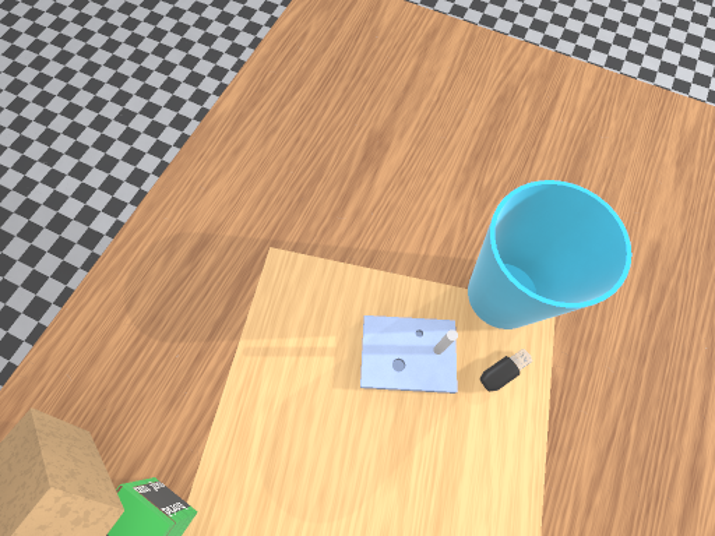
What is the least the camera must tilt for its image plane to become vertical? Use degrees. 69 degrees.
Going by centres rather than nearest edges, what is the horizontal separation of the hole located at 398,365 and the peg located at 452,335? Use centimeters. 3.4 cm.
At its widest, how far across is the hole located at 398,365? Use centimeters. 1.1 cm.
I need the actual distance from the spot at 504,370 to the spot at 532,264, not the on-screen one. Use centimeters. 9.3 cm.
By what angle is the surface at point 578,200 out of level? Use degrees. 83 degrees.
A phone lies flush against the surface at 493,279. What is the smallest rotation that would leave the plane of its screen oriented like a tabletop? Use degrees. 83 degrees.
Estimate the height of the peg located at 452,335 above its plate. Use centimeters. 5.6 cm.
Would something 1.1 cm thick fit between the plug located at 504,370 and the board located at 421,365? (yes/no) Yes.
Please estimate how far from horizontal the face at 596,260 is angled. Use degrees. 83 degrees.
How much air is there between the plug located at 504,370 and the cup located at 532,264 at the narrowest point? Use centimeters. 1.7 cm.
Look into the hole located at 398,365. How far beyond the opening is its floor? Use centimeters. 0.8 cm.
